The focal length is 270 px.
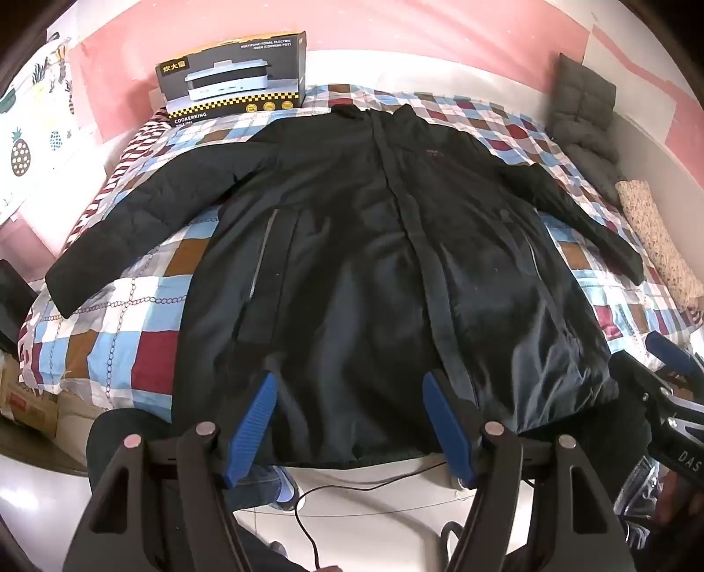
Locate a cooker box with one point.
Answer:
(234,79)

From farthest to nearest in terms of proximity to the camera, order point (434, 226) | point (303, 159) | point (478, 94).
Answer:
1. point (478, 94)
2. point (303, 159)
3. point (434, 226)

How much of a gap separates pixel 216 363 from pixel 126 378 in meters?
0.124

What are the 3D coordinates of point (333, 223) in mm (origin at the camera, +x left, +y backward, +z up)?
(17, -304, 90)

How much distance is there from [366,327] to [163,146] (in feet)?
2.361

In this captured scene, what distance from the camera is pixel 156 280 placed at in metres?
0.270

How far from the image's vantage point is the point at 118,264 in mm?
270

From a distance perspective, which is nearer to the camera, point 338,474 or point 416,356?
point 416,356

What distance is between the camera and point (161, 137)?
20.85 inches

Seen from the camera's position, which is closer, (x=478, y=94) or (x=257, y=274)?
(x=257, y=274)

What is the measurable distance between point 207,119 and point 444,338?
834 mm

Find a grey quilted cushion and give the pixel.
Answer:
(581, 114)

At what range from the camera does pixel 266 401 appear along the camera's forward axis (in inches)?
3.92

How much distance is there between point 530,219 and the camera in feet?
1.154

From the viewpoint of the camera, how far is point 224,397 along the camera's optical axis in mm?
192

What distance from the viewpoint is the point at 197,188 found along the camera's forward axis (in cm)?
32.6

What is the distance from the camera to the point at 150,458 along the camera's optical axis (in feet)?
0.190

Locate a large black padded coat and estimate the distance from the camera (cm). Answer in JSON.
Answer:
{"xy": [352, 247], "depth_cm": 27.2}

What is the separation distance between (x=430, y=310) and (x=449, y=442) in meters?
0.166

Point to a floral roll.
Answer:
[656,237]

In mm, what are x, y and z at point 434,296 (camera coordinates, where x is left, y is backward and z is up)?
(-79, -240, 5)
